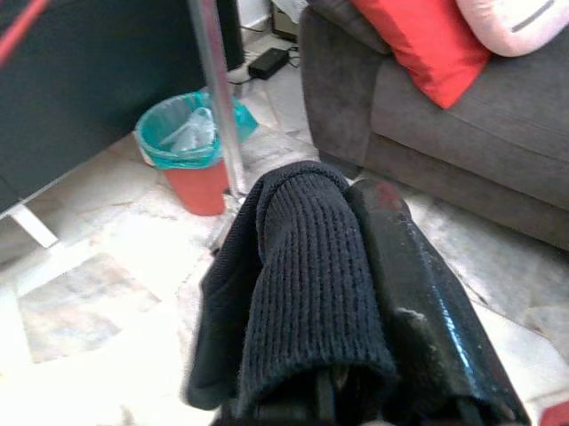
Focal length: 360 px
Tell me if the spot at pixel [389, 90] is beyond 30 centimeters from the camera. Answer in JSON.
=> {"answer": true}
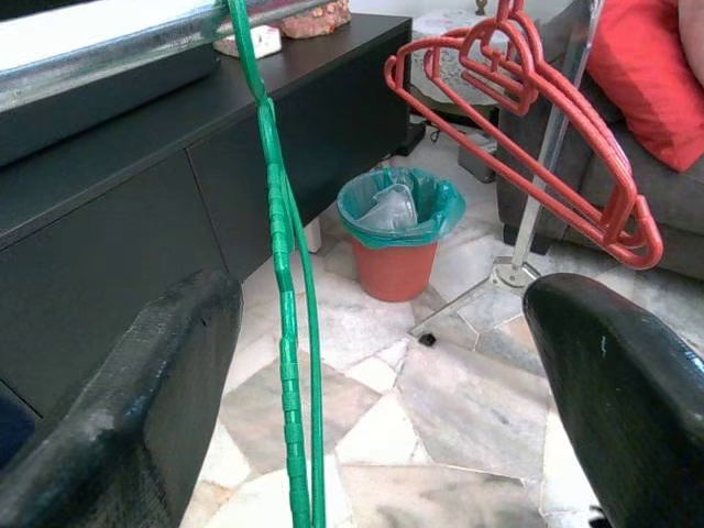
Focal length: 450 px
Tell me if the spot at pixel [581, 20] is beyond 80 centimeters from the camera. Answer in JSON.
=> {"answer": false}
